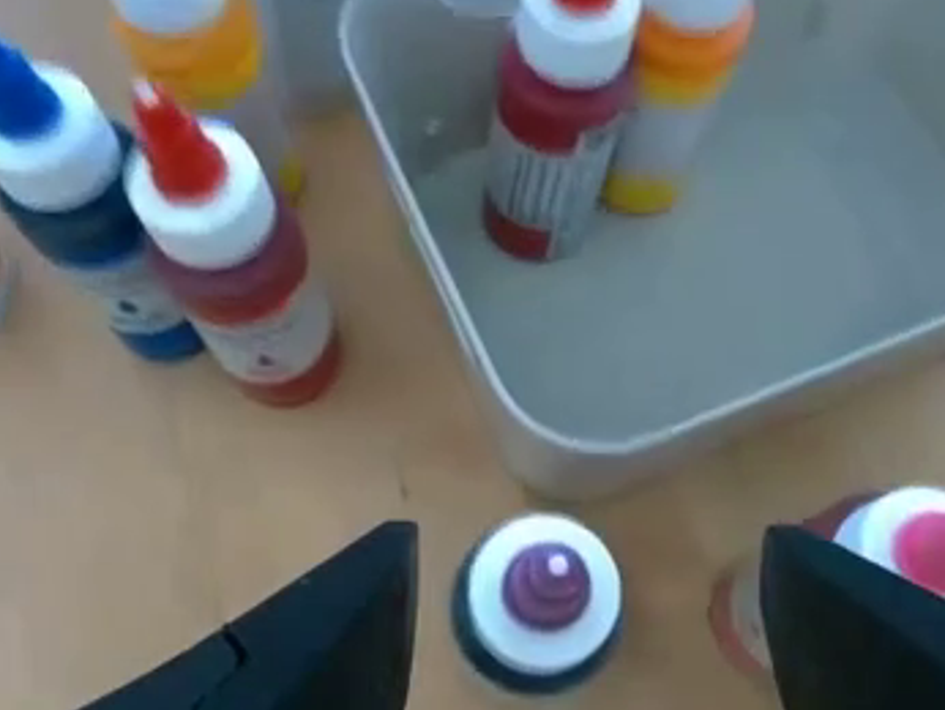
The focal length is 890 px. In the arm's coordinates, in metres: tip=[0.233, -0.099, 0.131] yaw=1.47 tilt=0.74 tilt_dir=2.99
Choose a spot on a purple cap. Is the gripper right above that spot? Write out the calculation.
Purple cap: at (542, 599)
Where the gripper would land: (554, 616)
Error right in the picture ≈ -0.002 m
Error up in the picture ≈ 0.003 m
Picture right, in the arm's axes = (cos(yaw), sin(yaw)) = (cos(1.47), sin(1.47)) = (0.101, 0.995)
Picture up, in the arm's axes = (-sin(yaw), cos(yaw)) = (-0.995, 0.101)
Move = error right × picture right + error up × picture up = -0.002 × (0.101, 0.995) + 0.003 × (-0.995, 0.101) = (-0.003, -0.002) m
Target = tip + move = (0.233, -0.099) + (-0.003, -0.002) = (0.230, -0.101) m
Distance to move = √((-0.003)² + (-0.002)²) = 0.004 m
Lined up (within 0.02 m)? 0.004 < 0.02, so yes
